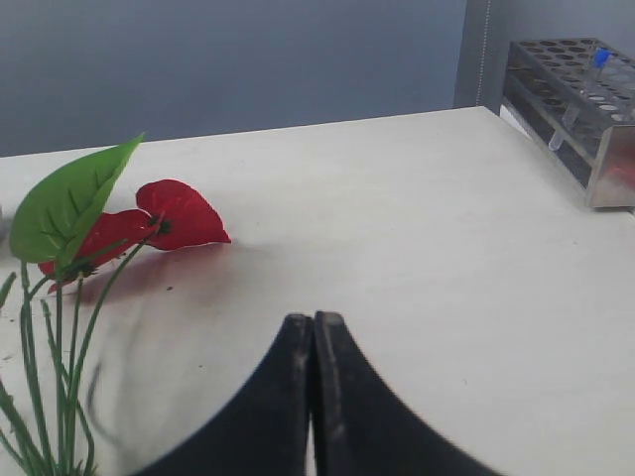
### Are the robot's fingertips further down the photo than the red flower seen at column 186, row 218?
Yes

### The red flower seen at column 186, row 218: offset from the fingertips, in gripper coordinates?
106 millimeters left, then 72 millimeters down, then 285 millimeters forward

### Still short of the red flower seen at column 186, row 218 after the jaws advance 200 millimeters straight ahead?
Yes

